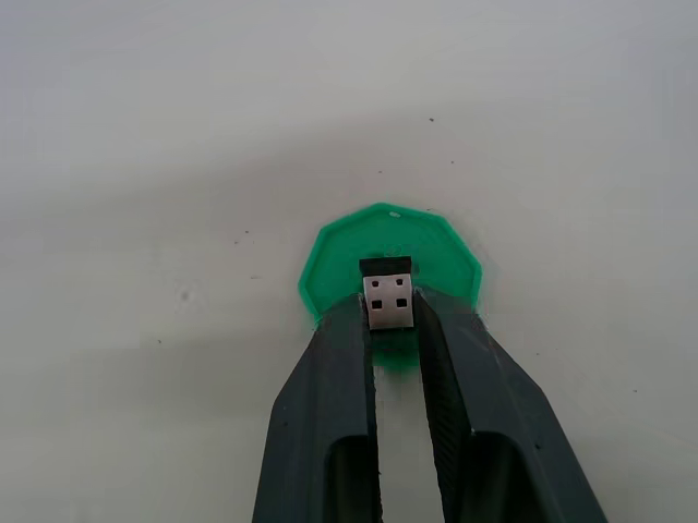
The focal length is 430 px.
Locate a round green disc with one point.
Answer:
(393, 251)

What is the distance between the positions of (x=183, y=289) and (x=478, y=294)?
3.24 inches

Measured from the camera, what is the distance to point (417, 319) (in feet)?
0.310

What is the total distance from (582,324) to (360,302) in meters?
0.059

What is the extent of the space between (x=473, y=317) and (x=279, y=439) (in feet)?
0.131

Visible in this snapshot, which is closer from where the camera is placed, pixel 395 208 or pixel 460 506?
pixel 460 506

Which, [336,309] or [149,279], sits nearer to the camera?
[336,309]

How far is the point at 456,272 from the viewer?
0.375 feet

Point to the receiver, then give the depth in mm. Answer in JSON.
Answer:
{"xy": [390, 301], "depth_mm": 101}

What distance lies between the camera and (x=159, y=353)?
115mm

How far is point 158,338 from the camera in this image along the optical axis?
117 mm

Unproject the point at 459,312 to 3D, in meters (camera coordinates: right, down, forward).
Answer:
(0.020, 0.009, 0.080)

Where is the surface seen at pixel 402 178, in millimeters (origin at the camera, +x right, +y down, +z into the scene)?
(17, -28, 134)

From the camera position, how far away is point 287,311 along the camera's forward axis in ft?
0.375

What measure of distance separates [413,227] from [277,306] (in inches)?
1.74

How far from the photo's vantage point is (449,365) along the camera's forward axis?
68 mm

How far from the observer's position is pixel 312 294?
11.4 centimetres

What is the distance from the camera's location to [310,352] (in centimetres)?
7.3
